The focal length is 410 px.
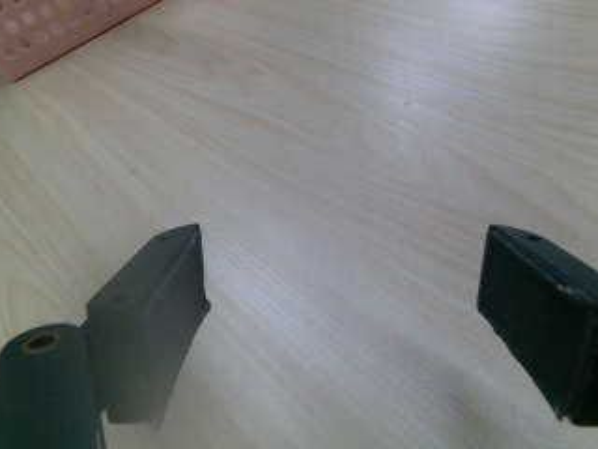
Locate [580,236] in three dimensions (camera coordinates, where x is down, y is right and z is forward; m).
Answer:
(0.005, 0.108, 0.153)

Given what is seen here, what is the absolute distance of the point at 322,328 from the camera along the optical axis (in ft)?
0.500

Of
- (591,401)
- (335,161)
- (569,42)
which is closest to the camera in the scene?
(591,401)

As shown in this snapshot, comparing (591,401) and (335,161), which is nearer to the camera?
(591,401)

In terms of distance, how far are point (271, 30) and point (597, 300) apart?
12.05 inches

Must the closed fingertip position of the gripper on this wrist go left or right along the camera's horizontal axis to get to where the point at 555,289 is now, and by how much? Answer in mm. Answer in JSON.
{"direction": "right", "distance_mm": 36}

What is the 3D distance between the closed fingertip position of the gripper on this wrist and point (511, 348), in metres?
0.047

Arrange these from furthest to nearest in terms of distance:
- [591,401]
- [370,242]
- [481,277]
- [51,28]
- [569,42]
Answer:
[51,28] > [569,42] > [370,242] > [481,277] > [591,401]

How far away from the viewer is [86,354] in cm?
6.1

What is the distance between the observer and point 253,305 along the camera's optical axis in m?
0.165

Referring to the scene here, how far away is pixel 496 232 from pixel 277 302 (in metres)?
0.094

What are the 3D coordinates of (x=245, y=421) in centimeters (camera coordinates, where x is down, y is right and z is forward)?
(6.7, -1.8, 13.7)

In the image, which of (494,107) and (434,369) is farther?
(494,107)

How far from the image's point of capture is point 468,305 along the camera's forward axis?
0.146 m

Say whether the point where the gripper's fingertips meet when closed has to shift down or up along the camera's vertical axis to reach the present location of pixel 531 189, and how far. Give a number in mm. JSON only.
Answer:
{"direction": "up", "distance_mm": 23}

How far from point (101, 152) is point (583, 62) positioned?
0.286 metres

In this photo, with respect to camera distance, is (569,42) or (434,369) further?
(569,42)

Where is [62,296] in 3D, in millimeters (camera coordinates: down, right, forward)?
(33, -110, 189)

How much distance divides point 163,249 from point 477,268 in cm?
11.9

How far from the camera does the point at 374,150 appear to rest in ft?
0.677

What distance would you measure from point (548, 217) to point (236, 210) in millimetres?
137

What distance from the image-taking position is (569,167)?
0.175 metres

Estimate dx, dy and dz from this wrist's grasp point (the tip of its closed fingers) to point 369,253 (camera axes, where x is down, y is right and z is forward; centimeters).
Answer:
(0.4, 1.9, 5.6)

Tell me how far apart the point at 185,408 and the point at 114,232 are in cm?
10.4

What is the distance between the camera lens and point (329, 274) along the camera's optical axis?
6.56 inches

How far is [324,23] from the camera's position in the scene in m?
0.306

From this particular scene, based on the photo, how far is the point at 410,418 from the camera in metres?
0.127
